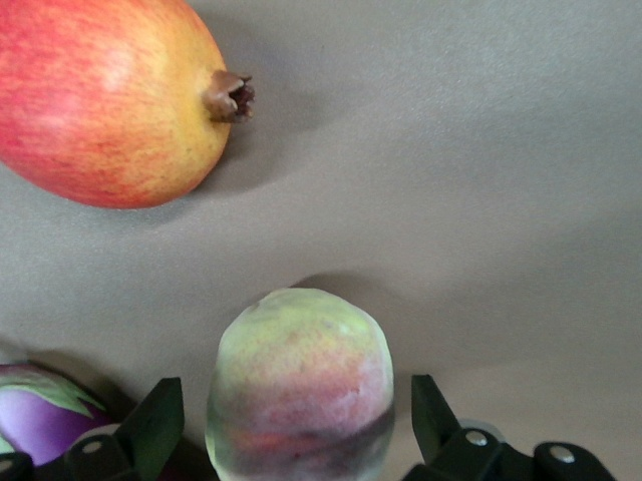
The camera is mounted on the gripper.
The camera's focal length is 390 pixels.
The distance from the fingertips to the yellow-green fruit located at (302, 385) is 5 centimetres.
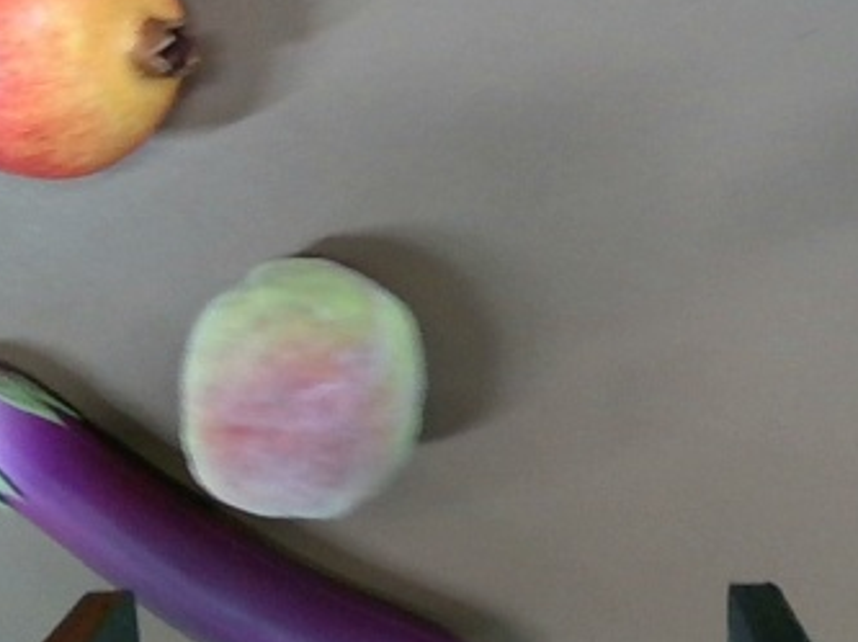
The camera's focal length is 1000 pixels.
The distance from the fingertips to the eggplant is 20 centimetres.
